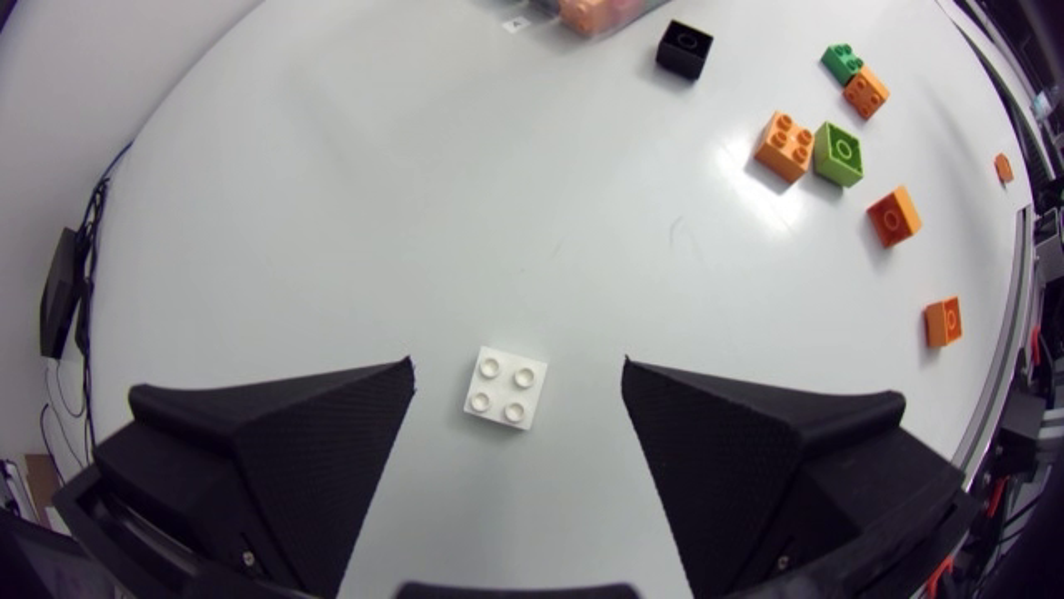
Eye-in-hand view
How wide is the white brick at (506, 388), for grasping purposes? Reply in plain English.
Somewhere near 3.2 centimetres.
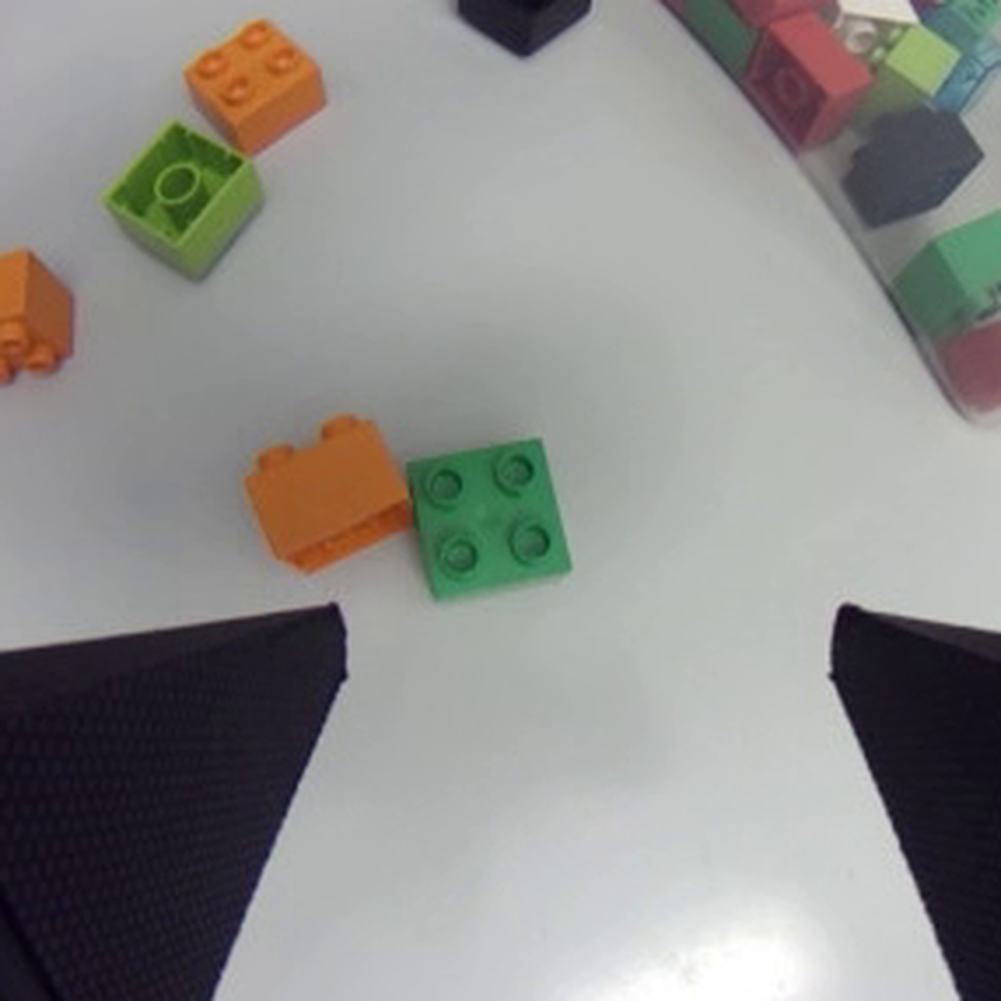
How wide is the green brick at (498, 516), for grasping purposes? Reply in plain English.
Somewhere near 3.3 centimetres.
